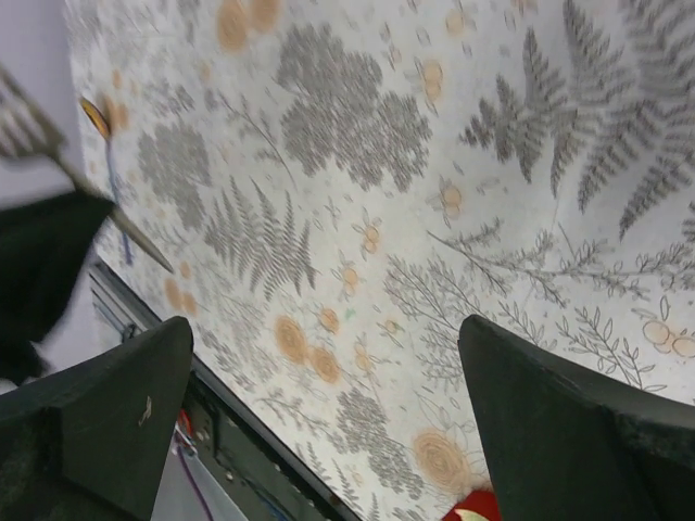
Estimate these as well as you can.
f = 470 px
**Question:** The spot at x=673, y=131 is how far from the camera?
**Answer:** 16.9 centimeters

**Question:** Which of these two is further from the camera: the spot at x=306, y=316, the spot at x=274, y=39?
**Answer:** the spot at x=306, y=316

**Question:** Depth to the spot at x=323, y=80, please.
**Answer:** 28.3 centimeters

**Question:** Where along the depth axis is the spot at x=465, y=35, counting from the camera?
**Answer:** 21.4 centimeters

**Question:** How far is the spot at x=213, y=218 from where the picture was taken?
**Answer:** 41.6 centimeters

**Question:** How far are the spot at x=610, y=76 and the spot at x=465, y=35 from each other?
**Answer:** 6.6 centimeters

**Question:** From the camera, how far is the spot at x=610, y=76?
**Answer:** 17.8 centimeters

